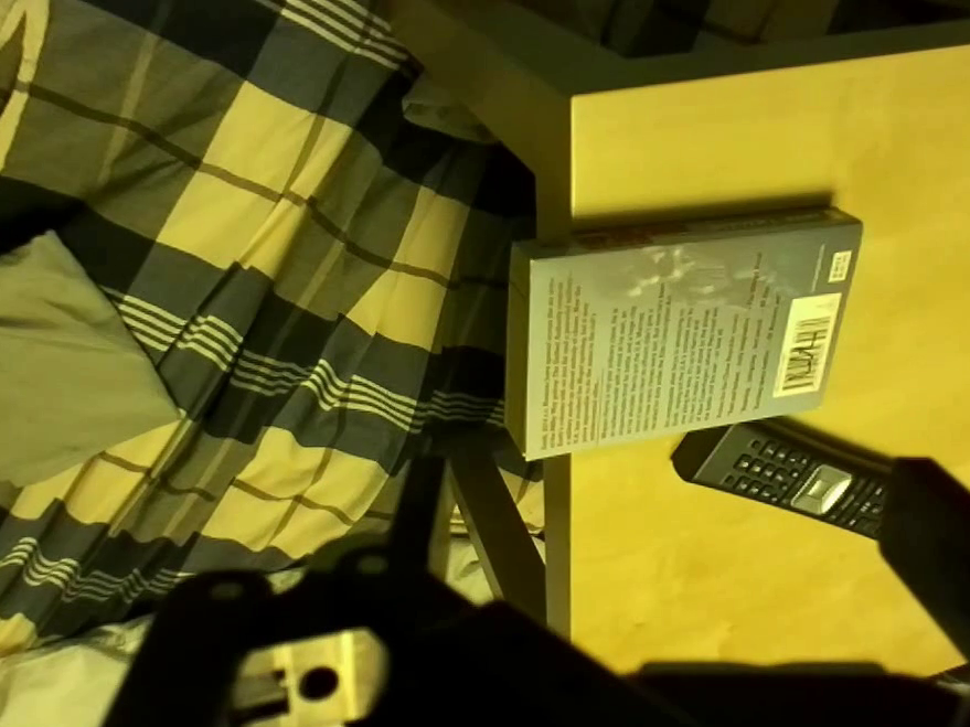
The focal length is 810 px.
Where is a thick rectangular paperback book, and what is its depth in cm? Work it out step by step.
Position in the image: (677, 316)
Edges: (507, 353), (846, 308)
Size in the image = √((846 - 507)² + (353 - 308)²) = 342 px
Real size ≈ 17.6 cm
Distance from the camera = focal length · real size / size in the image = 810 · 17.6 / 342 = 41.7 cm
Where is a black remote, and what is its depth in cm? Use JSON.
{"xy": [770, 461], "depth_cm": 46.5}
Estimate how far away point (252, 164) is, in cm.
68.7
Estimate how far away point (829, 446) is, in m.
0.49
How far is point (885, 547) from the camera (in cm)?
16.0
